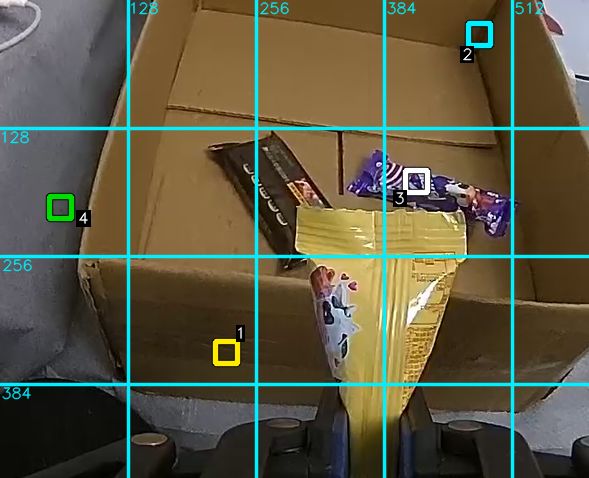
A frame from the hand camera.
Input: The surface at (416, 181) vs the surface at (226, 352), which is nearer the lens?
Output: the surface at (226, 352)
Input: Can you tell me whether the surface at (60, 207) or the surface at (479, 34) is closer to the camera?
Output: the surface at (60, 207)
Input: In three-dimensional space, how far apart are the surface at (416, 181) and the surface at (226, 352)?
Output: around 18.0 centimetres
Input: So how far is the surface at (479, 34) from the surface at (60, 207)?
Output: around 39.2 centimetres
